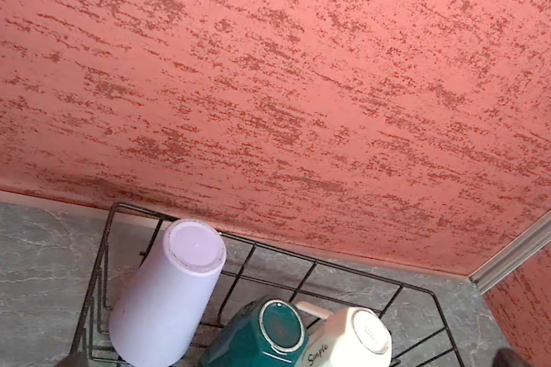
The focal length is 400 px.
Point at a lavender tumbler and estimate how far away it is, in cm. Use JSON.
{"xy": [160, 307], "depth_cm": 34.4}
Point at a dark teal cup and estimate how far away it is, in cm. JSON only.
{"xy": [247, 361], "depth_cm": 35.3}
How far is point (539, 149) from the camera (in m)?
0.665
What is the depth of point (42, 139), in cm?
45.9
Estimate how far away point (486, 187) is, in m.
0.702
